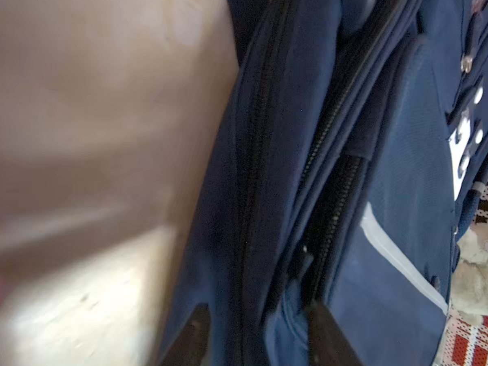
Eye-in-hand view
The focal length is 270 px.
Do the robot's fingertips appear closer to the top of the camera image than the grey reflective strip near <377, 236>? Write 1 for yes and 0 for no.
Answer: 0
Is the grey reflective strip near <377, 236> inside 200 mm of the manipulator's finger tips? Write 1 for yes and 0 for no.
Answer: 1
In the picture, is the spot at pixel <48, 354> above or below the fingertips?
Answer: below
